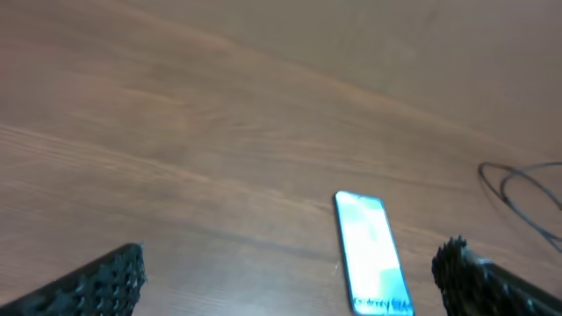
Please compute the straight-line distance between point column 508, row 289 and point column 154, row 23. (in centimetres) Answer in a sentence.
A string stretched from point column 508, row 289 to point column 154, row 23 would measure 63.6 cm.

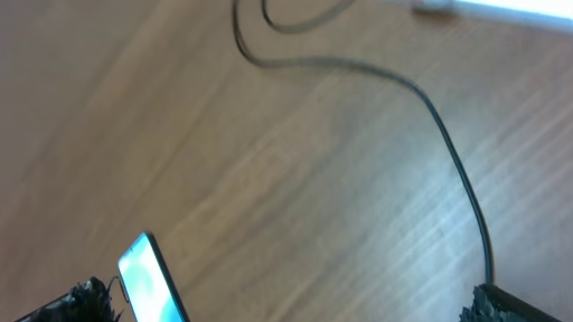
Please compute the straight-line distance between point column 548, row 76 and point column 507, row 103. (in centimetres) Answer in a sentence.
A string stretched from point column 548, row 76 to point column 507, row 103 would measure 3.6 cm.

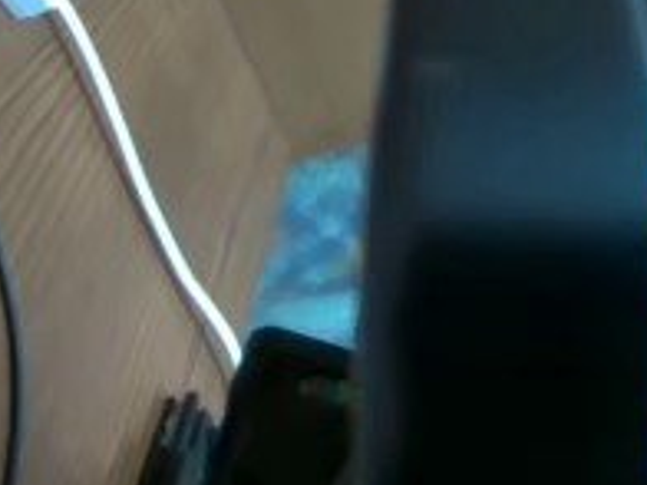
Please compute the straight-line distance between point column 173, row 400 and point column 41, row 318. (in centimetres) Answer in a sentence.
A string stretched from point column 173, row 400 to point column 41, row 318 would measure 12.7 cm.

